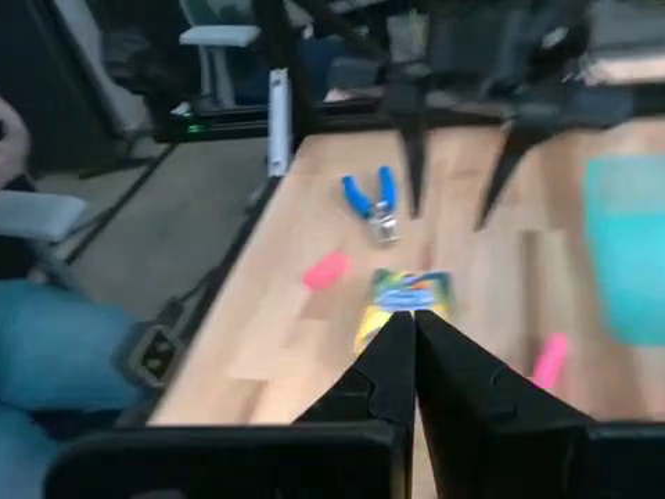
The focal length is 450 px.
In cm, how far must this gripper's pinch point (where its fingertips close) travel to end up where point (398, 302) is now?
28.9

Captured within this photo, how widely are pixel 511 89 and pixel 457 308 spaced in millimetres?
214

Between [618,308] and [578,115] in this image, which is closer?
[578,115]

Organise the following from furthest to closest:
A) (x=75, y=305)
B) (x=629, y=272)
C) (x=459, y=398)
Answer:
(x=75, y=305)
(x=629, y=272)
(x=459, y=398)

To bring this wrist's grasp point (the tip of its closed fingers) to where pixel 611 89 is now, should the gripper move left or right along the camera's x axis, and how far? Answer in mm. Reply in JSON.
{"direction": "right", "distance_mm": 138}

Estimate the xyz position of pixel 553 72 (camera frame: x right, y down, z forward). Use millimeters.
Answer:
(288, -231, 559)

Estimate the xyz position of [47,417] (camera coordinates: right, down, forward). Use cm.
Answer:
(-49.2, 29.3, 82.2)

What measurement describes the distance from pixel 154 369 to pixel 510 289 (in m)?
0.330

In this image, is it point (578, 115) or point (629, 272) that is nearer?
point (578, 115)

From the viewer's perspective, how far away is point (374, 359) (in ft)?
0.251

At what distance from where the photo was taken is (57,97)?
2.443 metres

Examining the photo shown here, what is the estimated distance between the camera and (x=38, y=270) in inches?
38.68

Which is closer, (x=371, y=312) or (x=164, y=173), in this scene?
(x=371, y=312)

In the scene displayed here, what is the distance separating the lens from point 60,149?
8.626 ft

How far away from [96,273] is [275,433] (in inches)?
84.91

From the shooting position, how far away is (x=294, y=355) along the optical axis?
1.366ft

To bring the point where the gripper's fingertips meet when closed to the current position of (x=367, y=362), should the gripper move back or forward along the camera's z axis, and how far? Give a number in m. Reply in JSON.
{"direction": "back", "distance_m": 0.032}

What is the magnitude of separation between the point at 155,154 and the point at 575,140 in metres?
2.520

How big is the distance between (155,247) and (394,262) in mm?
1723

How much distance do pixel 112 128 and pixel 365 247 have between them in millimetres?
2654

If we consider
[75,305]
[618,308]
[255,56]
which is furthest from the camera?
[255,56]

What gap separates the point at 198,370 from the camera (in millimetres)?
430

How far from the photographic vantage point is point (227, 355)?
434mm

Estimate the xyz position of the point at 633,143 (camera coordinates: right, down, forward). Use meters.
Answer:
(0.372, -0.131, 0.520)

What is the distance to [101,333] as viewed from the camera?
848mm

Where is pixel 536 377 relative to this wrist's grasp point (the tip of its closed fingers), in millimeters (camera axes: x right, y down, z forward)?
(133, 77, 215)

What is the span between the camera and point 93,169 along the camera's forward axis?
2707 millimetres
